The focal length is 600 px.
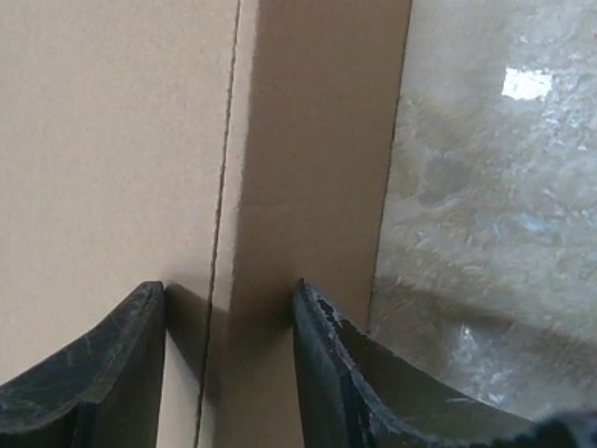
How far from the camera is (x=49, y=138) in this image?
0.577 ft

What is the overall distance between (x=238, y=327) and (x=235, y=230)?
0.023 m

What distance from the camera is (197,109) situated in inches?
5.18

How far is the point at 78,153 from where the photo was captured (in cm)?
16.5

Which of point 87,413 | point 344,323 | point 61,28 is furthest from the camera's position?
point 61,28

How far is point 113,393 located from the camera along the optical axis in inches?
3.36

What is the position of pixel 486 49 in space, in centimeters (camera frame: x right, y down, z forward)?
(4.7, -4.4, 15.5)

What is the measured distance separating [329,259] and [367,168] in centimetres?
2.7

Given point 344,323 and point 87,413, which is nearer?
point 87,413

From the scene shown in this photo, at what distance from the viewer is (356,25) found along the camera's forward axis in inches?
5.80

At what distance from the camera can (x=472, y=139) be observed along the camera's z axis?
158mm

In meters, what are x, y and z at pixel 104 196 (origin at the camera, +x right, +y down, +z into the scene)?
(-0.052, -0.007, 0.157)

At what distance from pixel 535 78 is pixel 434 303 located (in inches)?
2.46

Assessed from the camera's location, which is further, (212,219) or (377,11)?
(377,11)

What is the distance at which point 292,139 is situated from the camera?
0.136m

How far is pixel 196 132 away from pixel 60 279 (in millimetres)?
76

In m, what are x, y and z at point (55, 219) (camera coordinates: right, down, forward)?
(-0.074, -0.001, 0.177)

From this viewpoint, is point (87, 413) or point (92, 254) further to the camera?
point (92, 254)

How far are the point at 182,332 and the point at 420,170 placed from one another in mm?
78

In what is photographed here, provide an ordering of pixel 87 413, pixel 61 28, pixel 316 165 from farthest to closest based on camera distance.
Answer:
1. pixel 61 28
2. pixel 316 165
3. pixel 87 413

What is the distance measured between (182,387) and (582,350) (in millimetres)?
93

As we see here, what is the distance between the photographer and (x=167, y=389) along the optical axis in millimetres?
143

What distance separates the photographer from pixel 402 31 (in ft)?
0.542
